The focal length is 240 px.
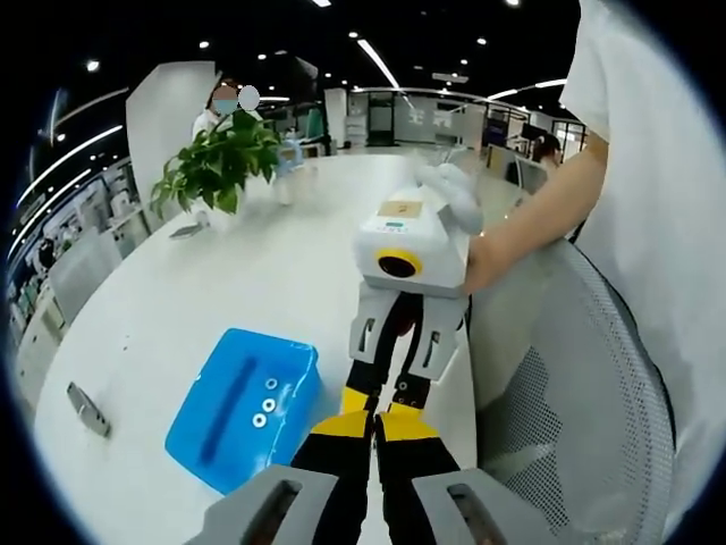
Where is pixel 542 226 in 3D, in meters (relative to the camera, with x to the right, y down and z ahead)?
(0.175, -0.073, 0.202)

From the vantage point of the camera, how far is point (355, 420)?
9.8 cm

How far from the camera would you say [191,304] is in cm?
34.7

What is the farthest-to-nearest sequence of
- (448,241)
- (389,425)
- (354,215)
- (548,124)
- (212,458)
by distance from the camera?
(548,124) > (354,215) > (212,458) > (448,241) > (389,425)

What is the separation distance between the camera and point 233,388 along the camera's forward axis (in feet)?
0.758

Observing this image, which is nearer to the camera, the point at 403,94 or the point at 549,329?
the point at 549,329

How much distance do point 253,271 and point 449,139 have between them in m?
5.896

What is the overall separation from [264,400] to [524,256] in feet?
1.064

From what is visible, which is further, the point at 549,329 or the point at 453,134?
the point at 453,134

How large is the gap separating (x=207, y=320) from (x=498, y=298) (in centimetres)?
45.0

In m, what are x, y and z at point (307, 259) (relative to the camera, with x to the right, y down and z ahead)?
(-0.132, -0.069, 0.441)

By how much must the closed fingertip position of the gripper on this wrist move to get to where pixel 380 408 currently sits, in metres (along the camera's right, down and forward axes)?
(0.000, 0.058, 0.114)

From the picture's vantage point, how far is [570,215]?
0.616ft

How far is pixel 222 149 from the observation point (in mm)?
397

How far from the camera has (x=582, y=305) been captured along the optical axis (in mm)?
183

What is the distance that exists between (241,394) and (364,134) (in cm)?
611.8

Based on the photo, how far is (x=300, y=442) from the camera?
0.197 m

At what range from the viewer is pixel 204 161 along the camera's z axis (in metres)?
0.385

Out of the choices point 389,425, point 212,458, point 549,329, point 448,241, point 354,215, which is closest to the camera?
point 389,425

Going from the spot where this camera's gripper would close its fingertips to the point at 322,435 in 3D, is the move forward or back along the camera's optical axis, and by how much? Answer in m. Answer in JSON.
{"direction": "back", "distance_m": 0.035}

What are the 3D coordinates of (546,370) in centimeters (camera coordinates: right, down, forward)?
(19.0, 8.4, 21.1)

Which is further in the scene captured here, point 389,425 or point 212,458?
point 212,458

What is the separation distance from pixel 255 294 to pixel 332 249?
0.584 ft

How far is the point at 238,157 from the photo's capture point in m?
0.439

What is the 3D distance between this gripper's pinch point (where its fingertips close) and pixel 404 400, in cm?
4.0

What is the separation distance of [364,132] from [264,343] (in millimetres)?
6079

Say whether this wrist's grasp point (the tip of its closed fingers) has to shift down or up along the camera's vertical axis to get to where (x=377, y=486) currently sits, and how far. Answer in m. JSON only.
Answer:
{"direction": "down", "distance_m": 0.114}
